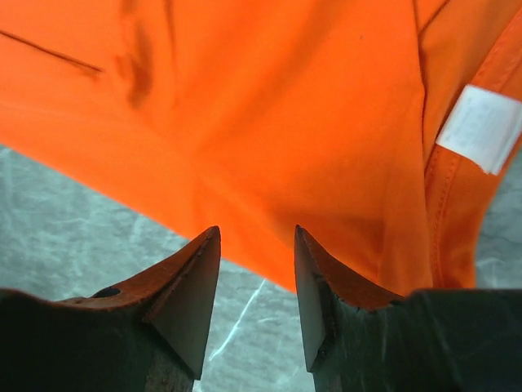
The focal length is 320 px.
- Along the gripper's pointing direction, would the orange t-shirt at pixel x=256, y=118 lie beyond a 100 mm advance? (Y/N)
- N
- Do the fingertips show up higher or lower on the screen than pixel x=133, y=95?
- lower
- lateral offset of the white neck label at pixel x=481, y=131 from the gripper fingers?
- right by 90 mm
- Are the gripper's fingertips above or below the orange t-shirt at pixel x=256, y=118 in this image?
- below
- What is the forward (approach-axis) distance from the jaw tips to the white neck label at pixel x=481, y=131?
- roughly 19 mm
